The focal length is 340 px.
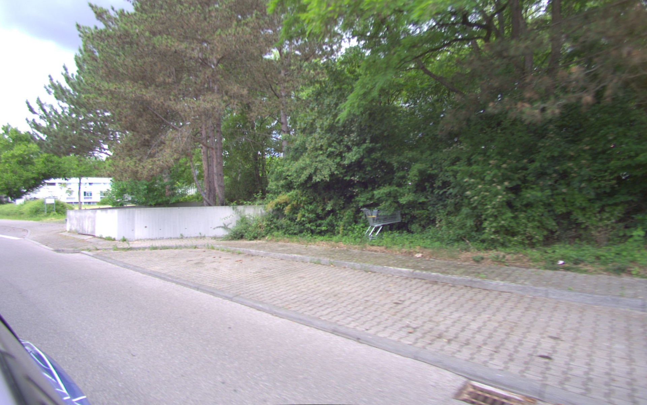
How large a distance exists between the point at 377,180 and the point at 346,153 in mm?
1655

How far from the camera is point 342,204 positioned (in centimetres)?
1050

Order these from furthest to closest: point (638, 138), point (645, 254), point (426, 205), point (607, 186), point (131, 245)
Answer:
1. point (131, 245)
2. point (426, 205)
3. point (607, 186)
4. point (638, 138)
5. point (645, 254)

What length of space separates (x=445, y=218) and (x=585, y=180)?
288 centimetres

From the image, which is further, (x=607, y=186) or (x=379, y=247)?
(x=379, y=247)

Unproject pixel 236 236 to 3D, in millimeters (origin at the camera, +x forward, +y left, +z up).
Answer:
(11405, 2787, -1159)

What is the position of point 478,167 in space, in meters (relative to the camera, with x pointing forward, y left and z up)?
(7.03, -3.35, 0.69)

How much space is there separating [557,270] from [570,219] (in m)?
1.92

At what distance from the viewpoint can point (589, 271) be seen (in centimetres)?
548

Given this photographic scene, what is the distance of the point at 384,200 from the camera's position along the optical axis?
1010 centimetres

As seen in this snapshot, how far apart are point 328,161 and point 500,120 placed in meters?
4.72

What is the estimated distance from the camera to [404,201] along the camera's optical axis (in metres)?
8.56

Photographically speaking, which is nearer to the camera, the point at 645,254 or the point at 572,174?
the point at 645,254

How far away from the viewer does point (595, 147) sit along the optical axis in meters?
6.51

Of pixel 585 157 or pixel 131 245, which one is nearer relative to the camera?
pixel 585 157

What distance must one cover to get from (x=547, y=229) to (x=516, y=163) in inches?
57.6

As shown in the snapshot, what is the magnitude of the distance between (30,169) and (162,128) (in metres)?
44.3

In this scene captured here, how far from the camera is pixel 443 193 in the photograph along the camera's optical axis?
7781 mm

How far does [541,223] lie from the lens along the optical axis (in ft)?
22.1

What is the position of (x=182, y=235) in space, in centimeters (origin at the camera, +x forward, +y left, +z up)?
(1208, 487, -117)

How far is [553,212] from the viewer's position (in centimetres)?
688

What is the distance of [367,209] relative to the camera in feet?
30.4

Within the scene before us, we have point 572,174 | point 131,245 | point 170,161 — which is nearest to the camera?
point 572,174
